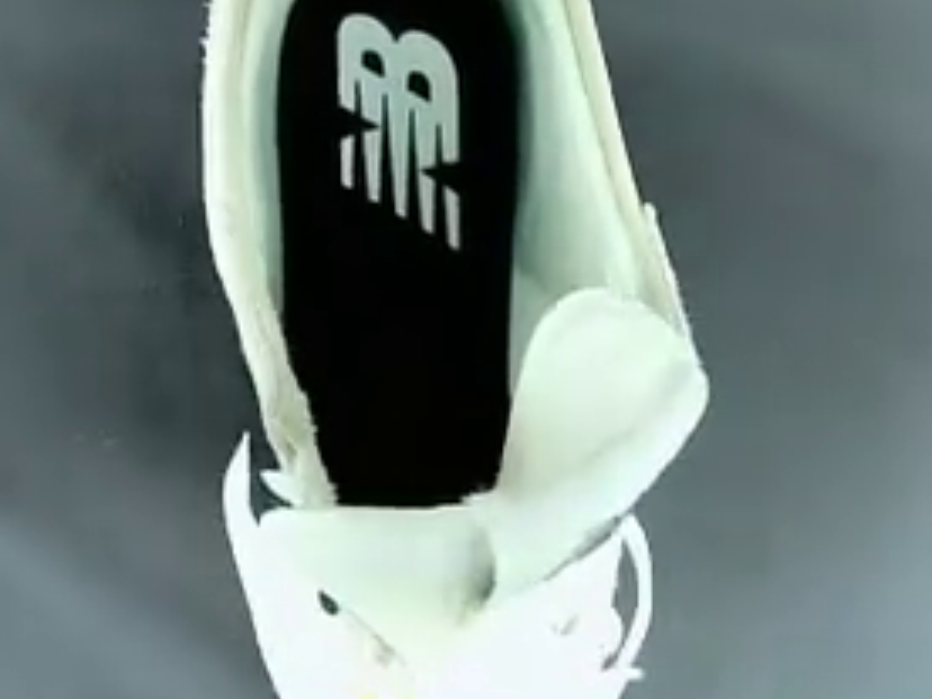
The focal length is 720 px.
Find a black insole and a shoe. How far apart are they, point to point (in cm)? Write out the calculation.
Black insole: at (400, 99), depth ~ 16.0 cm
Shoe: at (444, 268), depth ~ 17.2 cm
Offset across the image ~ 4.2 cm
Depth offset = 17.2 - 16.0 = 1.2 cm
Straight-line distance = sqrt(offset across the image**2 + depth offset**2) = sqrt(4.2**2 + 1.2**2) = 4.4 cm
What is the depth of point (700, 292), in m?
0.213
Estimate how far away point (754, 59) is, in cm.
19.5
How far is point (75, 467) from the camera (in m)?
0.219
